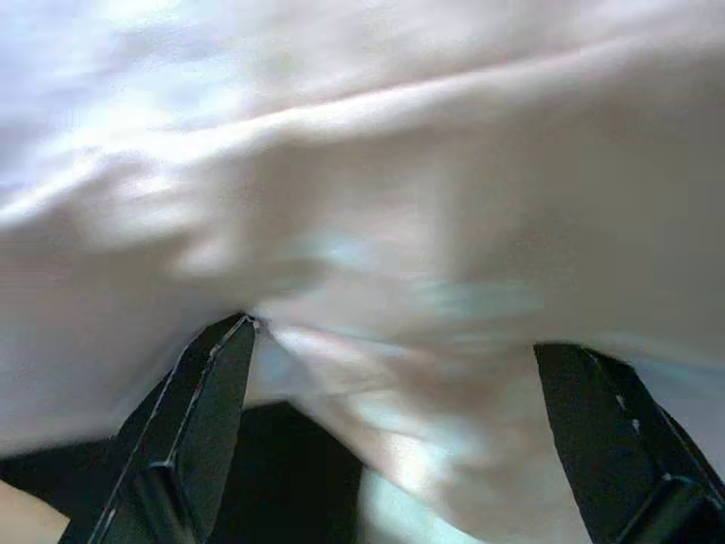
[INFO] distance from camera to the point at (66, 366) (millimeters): 88
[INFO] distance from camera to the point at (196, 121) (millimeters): 70
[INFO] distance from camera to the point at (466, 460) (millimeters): 128
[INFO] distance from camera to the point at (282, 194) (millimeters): 68
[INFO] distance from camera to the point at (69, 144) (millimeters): 74
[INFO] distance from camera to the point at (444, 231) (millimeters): 69
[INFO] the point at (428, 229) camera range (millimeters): 69
